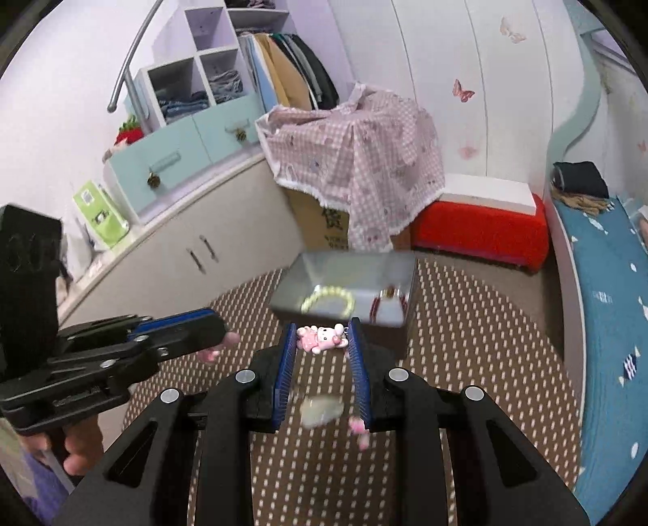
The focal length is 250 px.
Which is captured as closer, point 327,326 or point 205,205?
point 327,326

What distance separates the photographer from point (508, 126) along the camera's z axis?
878mm

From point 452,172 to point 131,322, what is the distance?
1.588m

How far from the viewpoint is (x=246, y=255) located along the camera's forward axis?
40.68 inches

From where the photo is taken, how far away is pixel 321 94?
1.143 meters

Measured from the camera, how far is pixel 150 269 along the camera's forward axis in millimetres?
701

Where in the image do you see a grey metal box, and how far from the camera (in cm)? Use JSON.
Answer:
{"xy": [348, 267], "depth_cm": 30.6}

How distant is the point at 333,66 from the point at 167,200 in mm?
1185

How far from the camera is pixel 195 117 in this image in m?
0.770

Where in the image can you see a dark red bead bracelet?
(385, 302)

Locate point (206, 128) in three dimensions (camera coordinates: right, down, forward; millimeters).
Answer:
(-457, -574, 825)

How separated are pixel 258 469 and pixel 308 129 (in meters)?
0.958

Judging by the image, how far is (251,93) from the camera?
3.053 feet

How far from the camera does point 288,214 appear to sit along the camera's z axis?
1.177 metres

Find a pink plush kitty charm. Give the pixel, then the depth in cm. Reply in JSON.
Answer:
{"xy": [322, 339], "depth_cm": 13.0}

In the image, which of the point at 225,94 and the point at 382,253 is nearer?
the point at 382,253

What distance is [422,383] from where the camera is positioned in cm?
7.3

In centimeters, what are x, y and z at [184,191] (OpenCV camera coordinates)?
(-52.7, -30.3, 84.5)

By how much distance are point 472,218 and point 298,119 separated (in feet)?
3.102

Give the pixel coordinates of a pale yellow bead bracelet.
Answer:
(329, 300)

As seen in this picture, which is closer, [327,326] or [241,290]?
[327,326]
